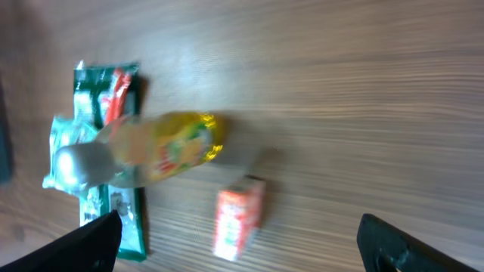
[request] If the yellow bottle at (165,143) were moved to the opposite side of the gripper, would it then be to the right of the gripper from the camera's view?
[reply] Yes.
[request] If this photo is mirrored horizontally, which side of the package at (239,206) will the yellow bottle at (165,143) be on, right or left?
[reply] Right.
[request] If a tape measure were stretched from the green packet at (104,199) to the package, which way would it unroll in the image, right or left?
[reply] Right.
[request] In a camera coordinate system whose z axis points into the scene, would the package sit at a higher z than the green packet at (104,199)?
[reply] No.
